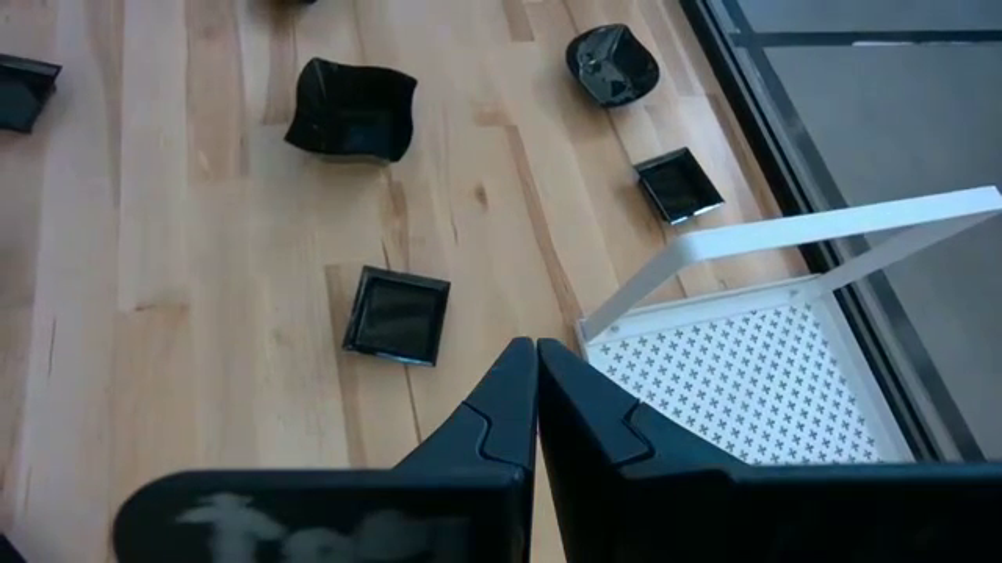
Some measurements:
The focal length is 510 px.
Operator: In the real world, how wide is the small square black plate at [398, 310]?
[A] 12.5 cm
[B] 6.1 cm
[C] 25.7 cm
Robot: [B]
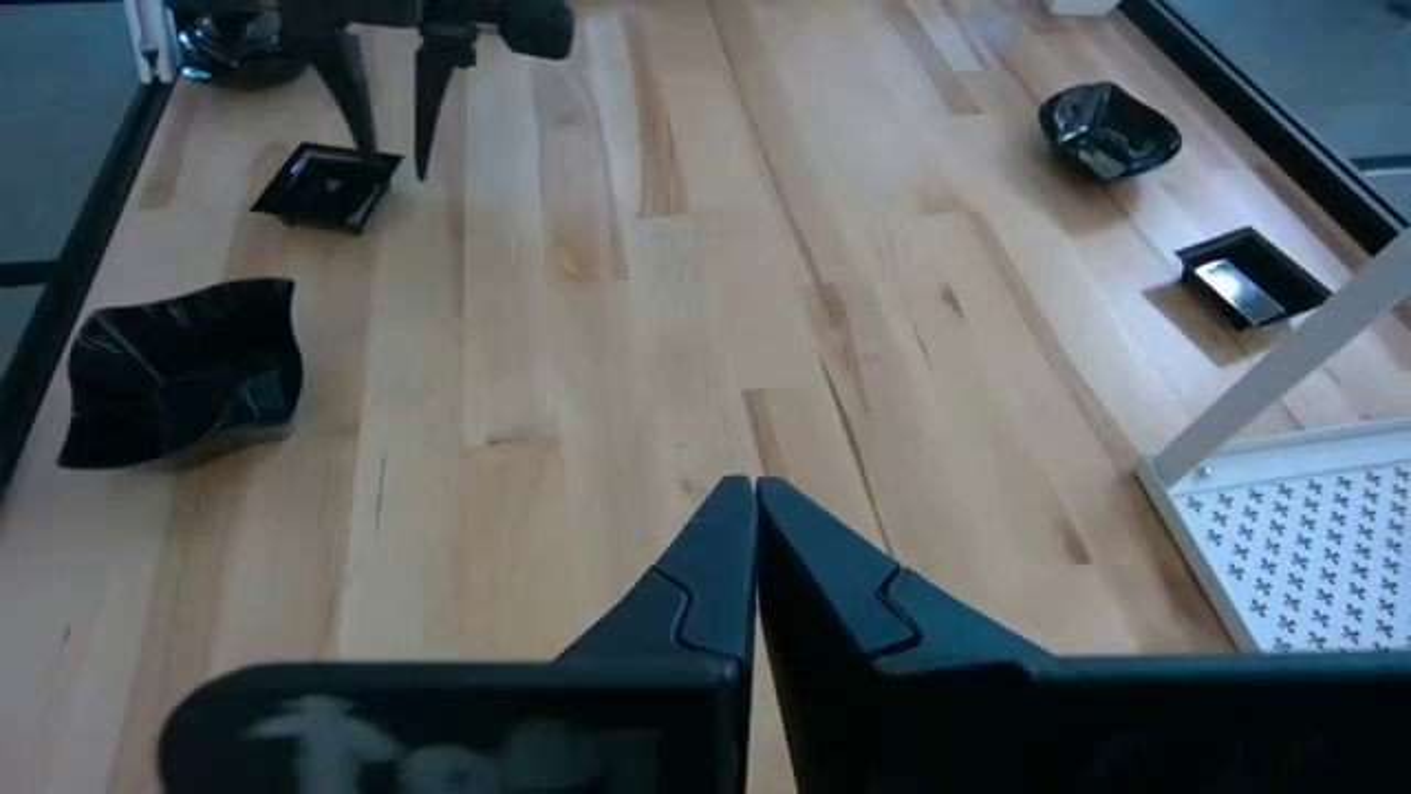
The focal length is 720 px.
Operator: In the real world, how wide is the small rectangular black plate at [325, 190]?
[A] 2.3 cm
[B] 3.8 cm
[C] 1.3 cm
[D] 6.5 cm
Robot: [D]
